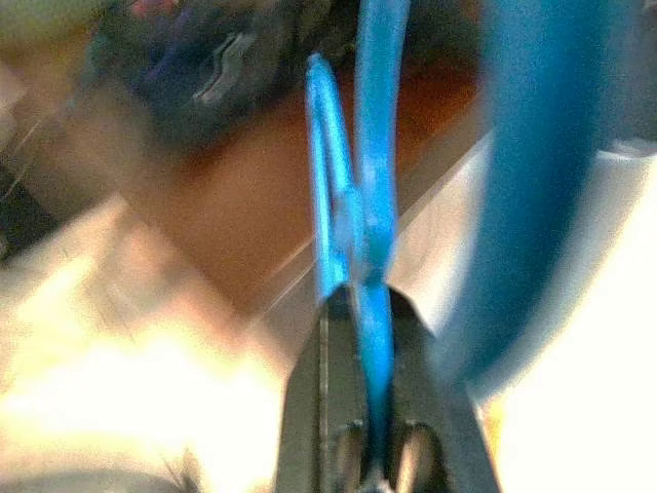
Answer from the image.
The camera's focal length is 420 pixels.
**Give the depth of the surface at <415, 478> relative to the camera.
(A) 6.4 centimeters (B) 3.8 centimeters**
(A)

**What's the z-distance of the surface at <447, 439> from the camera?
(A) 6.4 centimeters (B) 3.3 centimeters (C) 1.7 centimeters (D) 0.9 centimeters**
(A)

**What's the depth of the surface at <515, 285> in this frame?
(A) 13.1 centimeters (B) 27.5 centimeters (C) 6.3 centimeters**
(C)

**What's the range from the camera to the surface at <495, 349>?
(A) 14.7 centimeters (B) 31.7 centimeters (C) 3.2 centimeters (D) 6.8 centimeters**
(D)

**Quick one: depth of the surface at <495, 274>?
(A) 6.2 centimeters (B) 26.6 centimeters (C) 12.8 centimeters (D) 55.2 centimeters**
(A)

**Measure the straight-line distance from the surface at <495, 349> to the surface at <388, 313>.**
2.0 centimeters

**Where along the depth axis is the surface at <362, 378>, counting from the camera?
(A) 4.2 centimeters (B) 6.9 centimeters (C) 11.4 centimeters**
(B)

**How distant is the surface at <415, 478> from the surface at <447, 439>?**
0.8 centimeters

